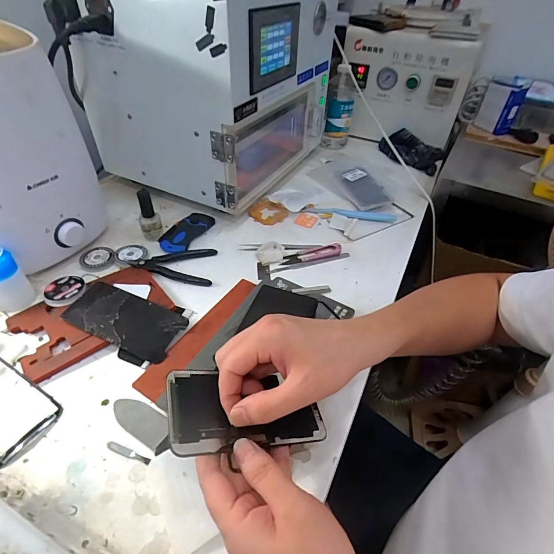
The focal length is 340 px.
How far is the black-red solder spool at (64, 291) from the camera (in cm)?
43.3
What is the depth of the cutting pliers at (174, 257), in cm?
48.9
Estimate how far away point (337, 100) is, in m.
0.76
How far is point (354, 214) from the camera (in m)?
0.60
